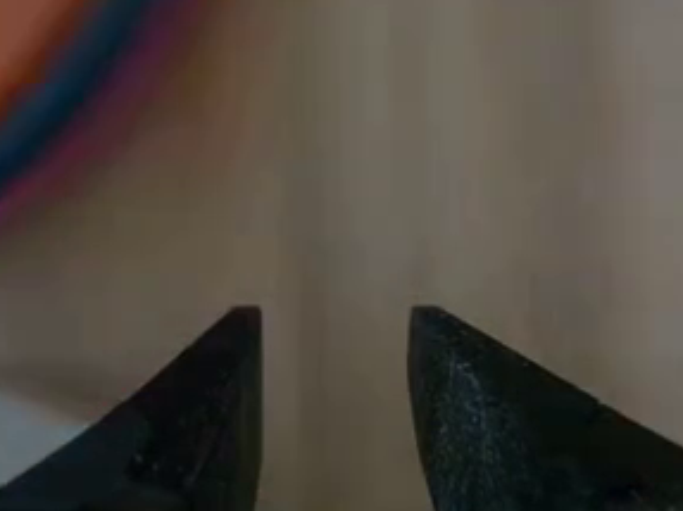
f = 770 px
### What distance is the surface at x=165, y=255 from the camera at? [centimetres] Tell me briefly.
The camera sees the surface at x=165, y=255 at a depth of 20.3 cm.

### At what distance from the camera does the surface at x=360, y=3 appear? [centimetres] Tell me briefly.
Relative to the camera, the surface at x=360, y=3 sits at a depth of 20.1 cm.

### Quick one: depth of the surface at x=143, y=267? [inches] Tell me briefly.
The surface at x=143, y=267 sits 8.0 in from the camera.

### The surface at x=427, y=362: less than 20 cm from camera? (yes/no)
Yes

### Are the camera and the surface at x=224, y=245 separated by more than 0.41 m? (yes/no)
No

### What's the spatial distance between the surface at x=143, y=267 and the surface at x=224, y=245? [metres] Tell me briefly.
The distance from the surface at x=143, y=267 to the surface at x=224, y=245 is 0.023 m.

